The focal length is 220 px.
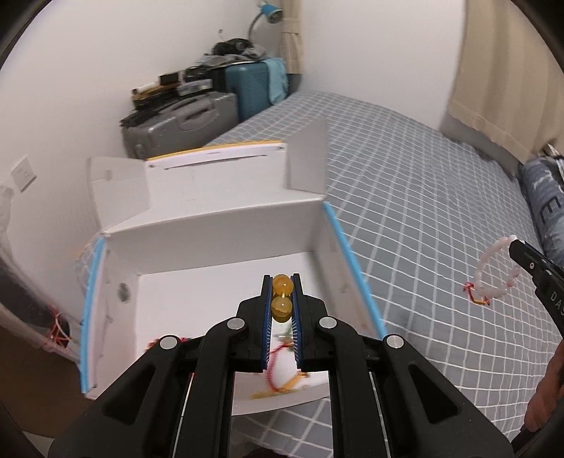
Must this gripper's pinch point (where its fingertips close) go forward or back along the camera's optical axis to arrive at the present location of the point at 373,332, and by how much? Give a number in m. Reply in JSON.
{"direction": "forward", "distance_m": 0.063}

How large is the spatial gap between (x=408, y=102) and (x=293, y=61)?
0.65 meters

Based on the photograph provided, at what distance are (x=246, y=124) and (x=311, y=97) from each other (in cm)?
45.8

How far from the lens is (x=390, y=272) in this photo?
1.189ft

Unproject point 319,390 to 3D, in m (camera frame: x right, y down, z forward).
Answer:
(0.053, 0.216, 0.234)

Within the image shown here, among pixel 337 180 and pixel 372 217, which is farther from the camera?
pixel 337 180

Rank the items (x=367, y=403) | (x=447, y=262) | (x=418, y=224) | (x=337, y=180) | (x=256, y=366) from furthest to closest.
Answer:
(x=337, y=180), (x=418, y=224), (x=447, y=262), (x=256, y=366), (x=367, y=403)

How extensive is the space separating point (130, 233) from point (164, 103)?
2.123 feet

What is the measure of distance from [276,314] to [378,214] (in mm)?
447

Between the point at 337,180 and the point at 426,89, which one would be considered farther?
the point at 426,89

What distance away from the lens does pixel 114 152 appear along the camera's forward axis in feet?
2.09

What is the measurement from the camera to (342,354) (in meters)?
0.06

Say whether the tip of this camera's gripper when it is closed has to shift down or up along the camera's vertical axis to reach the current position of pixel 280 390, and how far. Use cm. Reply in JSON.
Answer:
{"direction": "down", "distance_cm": 17.8}

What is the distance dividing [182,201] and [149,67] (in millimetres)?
677

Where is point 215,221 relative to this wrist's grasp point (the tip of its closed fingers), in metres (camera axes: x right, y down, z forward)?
(-0.086, -0.048, 0.154)

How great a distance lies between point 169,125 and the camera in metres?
0.58

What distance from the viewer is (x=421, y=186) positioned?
58.1 centimetres

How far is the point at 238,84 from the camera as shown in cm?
77.2

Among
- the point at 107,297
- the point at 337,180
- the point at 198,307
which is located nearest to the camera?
the point at 107,297

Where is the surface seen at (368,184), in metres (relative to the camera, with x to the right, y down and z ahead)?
(0.248, -0.132, 0.563)

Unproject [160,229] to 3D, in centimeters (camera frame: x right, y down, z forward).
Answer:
(-16.6, -0.3, 27.1)

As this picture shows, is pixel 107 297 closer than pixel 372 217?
Yes

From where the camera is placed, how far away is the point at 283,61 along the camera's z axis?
88.7 cm

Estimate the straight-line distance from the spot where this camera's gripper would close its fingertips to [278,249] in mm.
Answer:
231

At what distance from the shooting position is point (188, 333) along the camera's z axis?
0.922 ft

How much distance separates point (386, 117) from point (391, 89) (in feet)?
0.64

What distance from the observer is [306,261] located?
0.37 m
